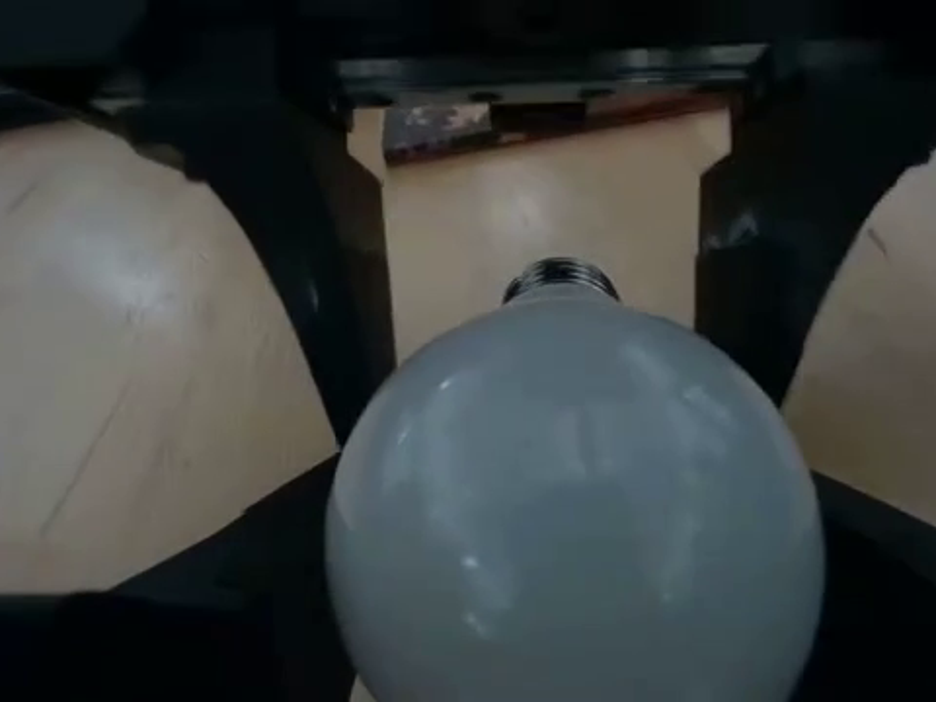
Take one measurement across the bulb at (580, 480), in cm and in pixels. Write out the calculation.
Actual size ~ 5.4 cm
Opposite edges: (336, 480), (810, 480)
Size in the image = 810 - 336 = 474 px
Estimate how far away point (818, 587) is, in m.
0.069
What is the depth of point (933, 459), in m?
0.130
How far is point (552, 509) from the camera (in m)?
0.063
